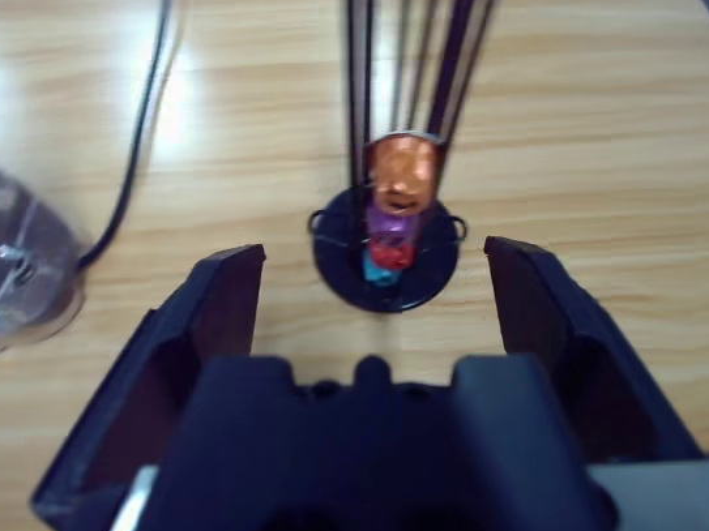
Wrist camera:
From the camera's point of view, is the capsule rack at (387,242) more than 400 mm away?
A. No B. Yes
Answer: A.
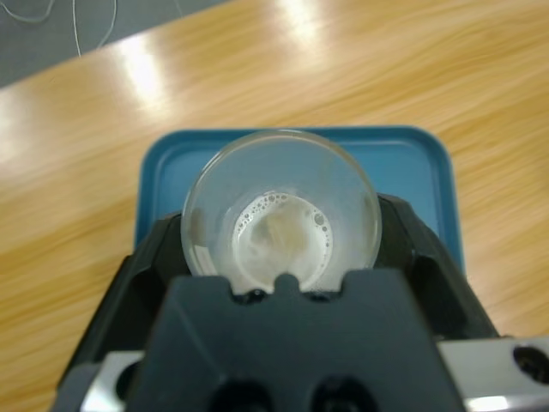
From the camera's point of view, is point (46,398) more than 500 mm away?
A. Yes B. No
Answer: B.
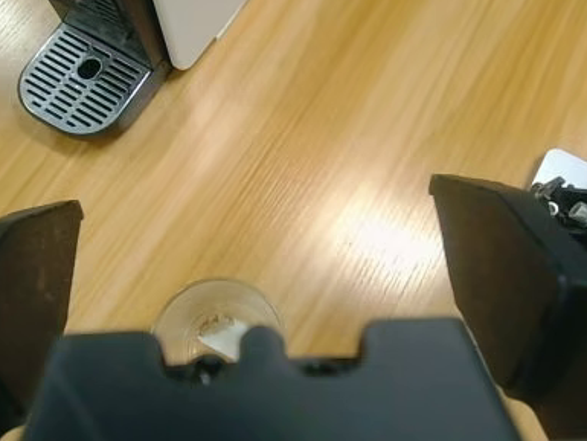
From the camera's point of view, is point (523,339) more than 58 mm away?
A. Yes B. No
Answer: A.
